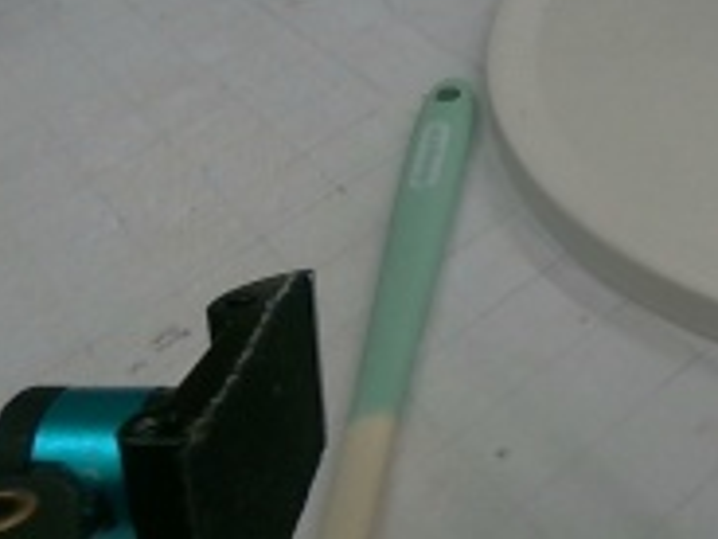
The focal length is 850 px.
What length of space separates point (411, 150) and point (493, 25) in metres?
0.046

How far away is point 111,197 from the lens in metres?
0.240

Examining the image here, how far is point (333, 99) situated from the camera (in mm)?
246

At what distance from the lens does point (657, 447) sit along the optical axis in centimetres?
14.8

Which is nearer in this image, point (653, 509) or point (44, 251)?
point (653, 509)

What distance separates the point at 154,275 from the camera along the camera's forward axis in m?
0.214

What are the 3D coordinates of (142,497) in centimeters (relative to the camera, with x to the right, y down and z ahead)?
(-1.7, 1.9, 7.2)

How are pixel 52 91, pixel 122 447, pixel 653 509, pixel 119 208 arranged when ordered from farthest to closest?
pixel 52 91 → pixel 119 208 → pixel 653 509 → pixel 122 447

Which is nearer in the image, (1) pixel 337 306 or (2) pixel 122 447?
(2) pixel 122 447

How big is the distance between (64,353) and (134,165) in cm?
6.4

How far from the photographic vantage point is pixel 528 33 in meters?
0.224

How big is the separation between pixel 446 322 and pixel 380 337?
0.014 metres

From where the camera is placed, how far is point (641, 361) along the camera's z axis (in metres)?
0.161

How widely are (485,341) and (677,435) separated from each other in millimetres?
44

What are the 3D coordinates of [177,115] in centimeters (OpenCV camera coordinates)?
(-5.1, -4.5, 25.8)

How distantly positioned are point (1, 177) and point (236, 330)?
0.193 metres

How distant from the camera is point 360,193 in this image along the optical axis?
0.707ft

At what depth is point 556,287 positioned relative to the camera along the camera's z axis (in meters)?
0.179

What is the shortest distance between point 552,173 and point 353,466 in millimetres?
78

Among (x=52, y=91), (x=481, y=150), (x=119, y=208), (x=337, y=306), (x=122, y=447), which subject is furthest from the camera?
(x=52, y=91)

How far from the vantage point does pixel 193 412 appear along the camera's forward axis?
0.075 meters

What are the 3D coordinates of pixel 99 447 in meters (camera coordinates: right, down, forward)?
(-0.022, 0.015, 0.077)

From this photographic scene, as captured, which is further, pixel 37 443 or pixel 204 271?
pixel 204 271
